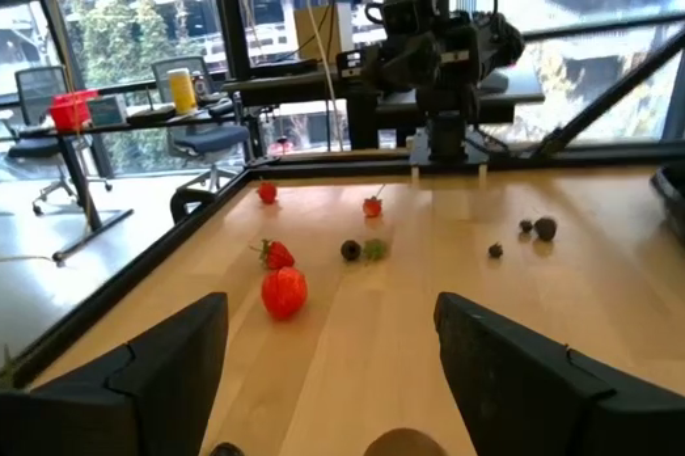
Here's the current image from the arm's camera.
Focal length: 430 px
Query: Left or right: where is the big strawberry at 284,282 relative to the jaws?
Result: left
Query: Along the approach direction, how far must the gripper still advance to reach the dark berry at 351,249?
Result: 0.371 m
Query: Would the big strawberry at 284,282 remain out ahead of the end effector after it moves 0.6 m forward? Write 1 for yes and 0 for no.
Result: 0
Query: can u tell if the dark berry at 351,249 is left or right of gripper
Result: right
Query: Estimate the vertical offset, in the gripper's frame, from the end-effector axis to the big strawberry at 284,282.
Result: 0.118 m down
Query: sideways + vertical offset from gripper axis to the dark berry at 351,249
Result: 0.054 m right, 0.126 m down
